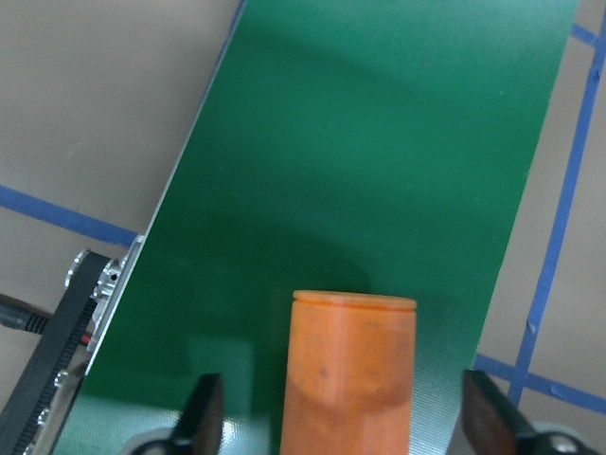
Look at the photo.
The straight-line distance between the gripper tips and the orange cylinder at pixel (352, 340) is 23 mm.
